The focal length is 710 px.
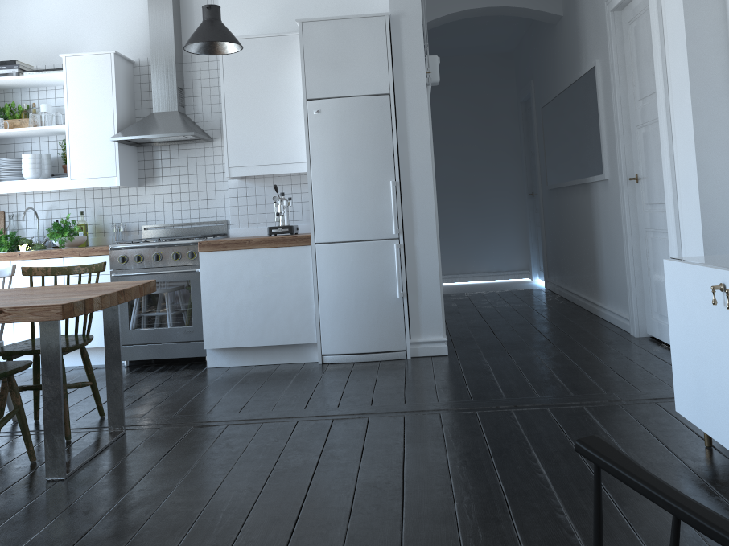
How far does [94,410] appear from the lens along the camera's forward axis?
13.4 feet

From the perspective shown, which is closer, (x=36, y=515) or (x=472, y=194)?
(x=36, y=515)

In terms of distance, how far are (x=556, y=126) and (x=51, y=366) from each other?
5.53m

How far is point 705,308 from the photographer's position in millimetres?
2510

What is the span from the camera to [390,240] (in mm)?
4823

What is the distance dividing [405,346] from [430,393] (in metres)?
0.95

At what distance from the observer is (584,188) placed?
20.5 feet

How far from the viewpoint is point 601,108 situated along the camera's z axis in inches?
214

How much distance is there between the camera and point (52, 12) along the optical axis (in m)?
5.69

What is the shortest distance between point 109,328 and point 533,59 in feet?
20.2

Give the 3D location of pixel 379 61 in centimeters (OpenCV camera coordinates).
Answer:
(10, -145, 473)

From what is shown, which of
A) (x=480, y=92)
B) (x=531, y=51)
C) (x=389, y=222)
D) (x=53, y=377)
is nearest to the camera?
(x=53, y=377)

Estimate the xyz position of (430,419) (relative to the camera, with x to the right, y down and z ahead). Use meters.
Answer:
(0.32, 0.69, 3.47)

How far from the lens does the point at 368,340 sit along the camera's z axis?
16.0ft

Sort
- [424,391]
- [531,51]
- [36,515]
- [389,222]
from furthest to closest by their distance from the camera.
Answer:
[531,51], [389,222], [424,391], [36,515]

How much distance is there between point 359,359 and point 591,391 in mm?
1653

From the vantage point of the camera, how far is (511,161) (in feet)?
31.2

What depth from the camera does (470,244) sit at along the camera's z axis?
31.7ft

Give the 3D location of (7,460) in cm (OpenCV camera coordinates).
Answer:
(-158, 82, 331)

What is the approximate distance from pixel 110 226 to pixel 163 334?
1.21 metres

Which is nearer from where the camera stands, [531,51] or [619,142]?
[619,142]

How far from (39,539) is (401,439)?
1.44 meters

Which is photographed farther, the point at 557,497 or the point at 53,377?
the point at 53,377
